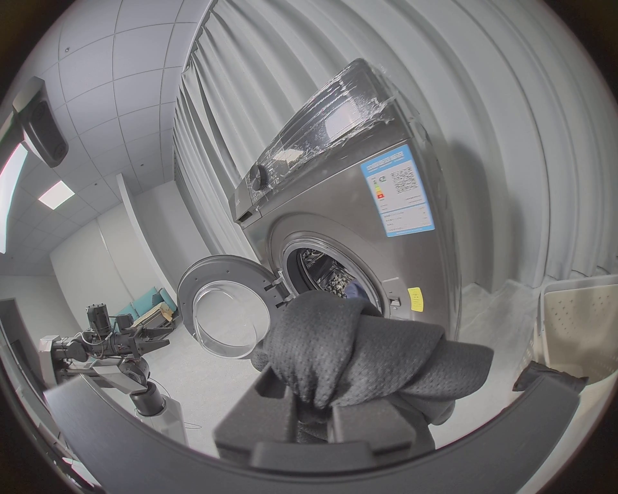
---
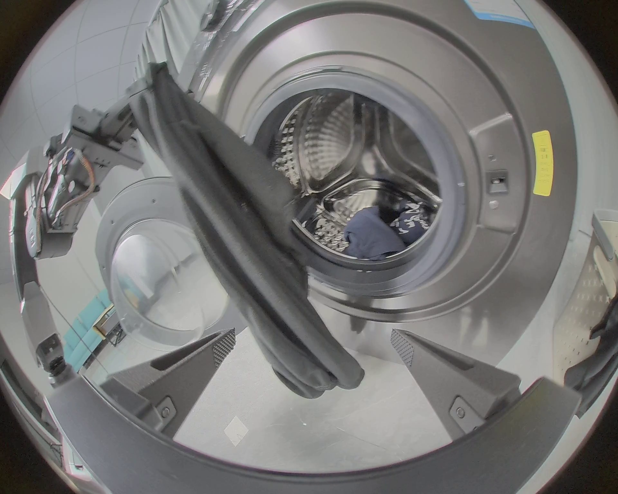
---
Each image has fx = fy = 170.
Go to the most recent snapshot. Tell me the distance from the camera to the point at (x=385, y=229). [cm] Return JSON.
{"value_cm": 32.4}
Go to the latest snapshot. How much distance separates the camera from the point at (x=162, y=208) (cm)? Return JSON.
{"value_cm": 26.5}
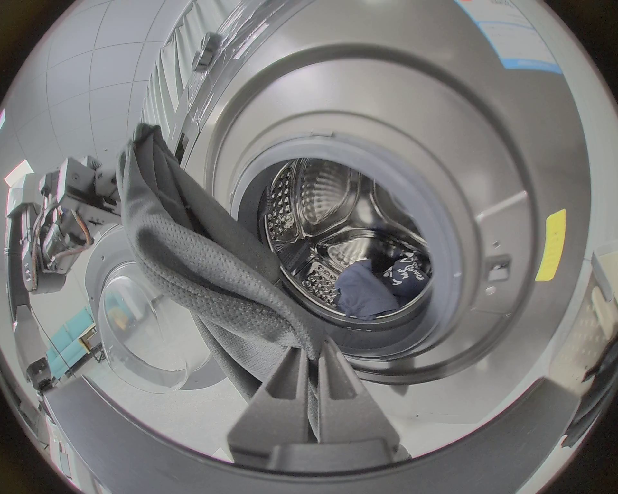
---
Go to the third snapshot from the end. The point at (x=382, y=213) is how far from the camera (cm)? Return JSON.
{"value_cm": 22.4}
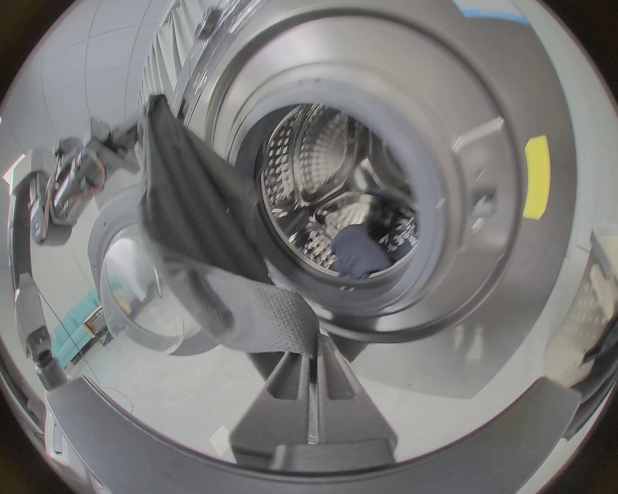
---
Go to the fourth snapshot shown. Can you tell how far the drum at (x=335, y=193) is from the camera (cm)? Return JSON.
{"value_cm": 50.0}
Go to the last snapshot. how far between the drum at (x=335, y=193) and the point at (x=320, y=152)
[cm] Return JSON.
{"value_cm": 13.3}
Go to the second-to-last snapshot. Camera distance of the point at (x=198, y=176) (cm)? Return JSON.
{"value_cm": 25.7}
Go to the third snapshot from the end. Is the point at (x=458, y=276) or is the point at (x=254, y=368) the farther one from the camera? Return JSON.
{"value": "point at (x=254, y=368)"}
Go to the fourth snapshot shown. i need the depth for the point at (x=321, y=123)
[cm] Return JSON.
{"value_cm": 39.1}
